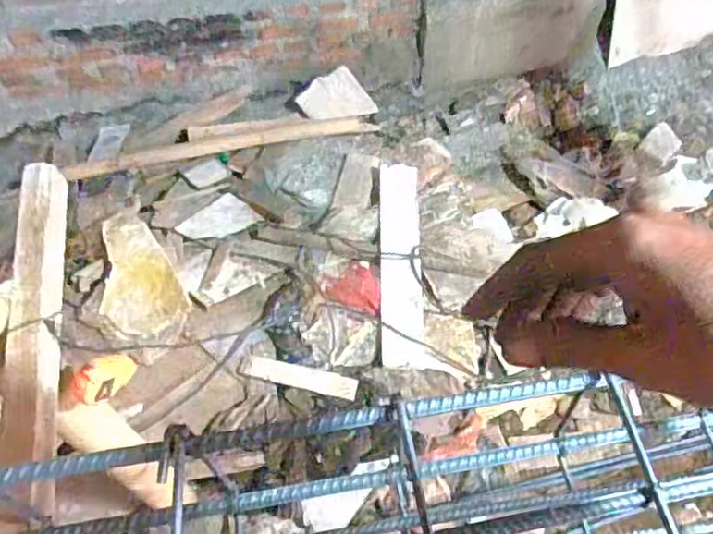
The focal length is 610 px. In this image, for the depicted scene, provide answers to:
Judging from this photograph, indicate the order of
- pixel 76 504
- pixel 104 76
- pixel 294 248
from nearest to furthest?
pixel 76 504 < pixel 294 248 < pixel 104 76

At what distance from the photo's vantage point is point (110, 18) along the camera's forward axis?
5.938ft

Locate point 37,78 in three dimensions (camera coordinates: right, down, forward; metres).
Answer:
(-0.907, -0.540, 1.824)

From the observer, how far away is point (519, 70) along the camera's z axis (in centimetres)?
202.6

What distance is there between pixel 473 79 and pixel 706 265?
1.927 meters

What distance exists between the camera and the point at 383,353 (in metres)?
1.393

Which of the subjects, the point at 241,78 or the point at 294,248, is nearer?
the point at 294,248

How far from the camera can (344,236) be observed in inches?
61.73

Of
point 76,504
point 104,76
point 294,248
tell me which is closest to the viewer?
point 76,504

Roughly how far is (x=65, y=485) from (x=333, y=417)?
1.793 feet

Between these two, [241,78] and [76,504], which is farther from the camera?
[241,78]

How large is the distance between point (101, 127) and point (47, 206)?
49.57 inches

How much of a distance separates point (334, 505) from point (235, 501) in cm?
20.6

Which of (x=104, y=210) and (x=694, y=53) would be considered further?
(x=694, y=53)

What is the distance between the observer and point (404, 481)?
1.289 m

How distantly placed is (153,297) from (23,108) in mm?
853

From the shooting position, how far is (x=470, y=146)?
1.866 meters

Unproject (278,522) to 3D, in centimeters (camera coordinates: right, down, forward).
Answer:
(-15.9, 52.8, 128.3)

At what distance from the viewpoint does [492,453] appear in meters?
1.315

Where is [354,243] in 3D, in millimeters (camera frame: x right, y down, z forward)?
(-4, -60, 1556)

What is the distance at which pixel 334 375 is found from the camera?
1367 mm

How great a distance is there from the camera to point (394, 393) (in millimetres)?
1359

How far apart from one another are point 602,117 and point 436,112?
0.533 m
